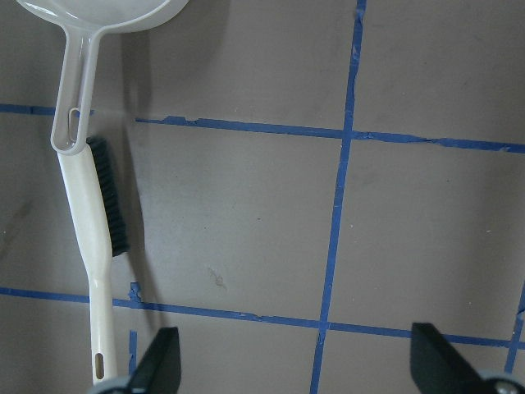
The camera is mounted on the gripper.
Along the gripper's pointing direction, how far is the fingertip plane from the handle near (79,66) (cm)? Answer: The handle near (79,66) is 23.9 cm ahead.
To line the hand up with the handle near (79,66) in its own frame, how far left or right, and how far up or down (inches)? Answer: Shift 7.8 in to the left and 6.4 in up.
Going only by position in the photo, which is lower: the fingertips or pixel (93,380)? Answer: Pixel (93,380) is lower in the photo.
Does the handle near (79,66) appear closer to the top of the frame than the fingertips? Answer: Yes.
